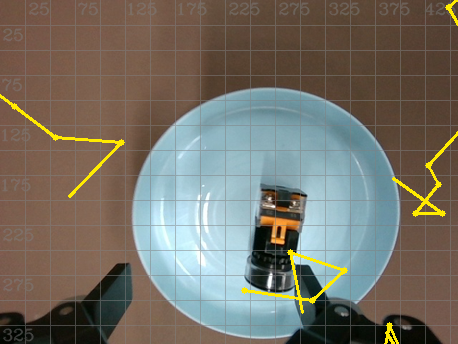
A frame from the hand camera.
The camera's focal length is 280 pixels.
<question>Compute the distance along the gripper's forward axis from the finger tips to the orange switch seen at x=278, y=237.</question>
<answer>About 1.2 centimeters.</answer>
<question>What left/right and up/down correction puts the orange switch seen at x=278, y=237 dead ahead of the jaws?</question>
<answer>4.0 centimeters right and 2.2 centimeters up.</answer>
